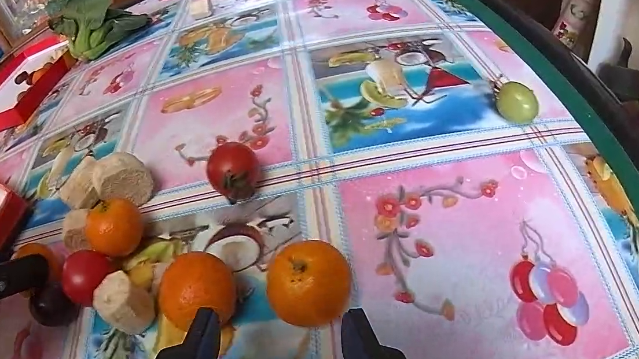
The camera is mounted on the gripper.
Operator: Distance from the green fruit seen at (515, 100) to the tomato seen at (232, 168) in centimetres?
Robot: approximately 17.1 cm
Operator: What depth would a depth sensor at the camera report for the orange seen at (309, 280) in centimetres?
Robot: approximately 13.0 cm
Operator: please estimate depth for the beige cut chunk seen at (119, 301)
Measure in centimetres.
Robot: approximately 14.7 cm
